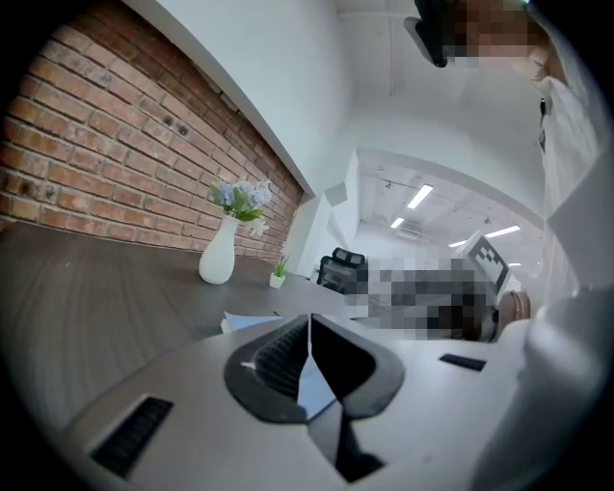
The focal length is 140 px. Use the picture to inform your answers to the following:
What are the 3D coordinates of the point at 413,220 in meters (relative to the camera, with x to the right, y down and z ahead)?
(3.606, -0.858, 4.268)

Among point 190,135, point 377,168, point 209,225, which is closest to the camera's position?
point 190,135

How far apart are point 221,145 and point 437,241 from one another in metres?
5.937

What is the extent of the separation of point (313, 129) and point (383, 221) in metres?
4.582

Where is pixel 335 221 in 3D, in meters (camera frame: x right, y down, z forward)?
(0.433, -0.362, 2.131)

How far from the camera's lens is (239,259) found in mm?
739

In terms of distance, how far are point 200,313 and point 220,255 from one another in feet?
0.593

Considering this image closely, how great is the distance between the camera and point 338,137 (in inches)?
50.14

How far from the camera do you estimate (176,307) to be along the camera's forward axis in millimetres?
204

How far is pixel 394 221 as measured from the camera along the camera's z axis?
444.1 cm

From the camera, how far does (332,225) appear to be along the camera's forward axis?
2.340m

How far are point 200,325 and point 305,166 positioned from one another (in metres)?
1.038

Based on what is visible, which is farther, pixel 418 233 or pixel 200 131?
pixel 418 233

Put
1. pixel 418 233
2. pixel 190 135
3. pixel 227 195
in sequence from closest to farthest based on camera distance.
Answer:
pixel 227 195 → pixel 190 135 → pixel 418 233

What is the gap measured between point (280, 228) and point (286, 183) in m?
0.352

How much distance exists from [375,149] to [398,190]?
8.042ft

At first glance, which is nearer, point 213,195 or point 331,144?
point 213,195

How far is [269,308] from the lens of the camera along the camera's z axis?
0.362 m

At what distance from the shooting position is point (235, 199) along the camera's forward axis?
1.117 feet

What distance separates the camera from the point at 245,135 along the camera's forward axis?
586mm

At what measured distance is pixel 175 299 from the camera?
0.222m

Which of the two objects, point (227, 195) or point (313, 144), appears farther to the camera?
point (313, 144)

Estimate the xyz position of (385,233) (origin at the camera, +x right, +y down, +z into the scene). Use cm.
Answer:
(266.9, -39.8, 460.6)
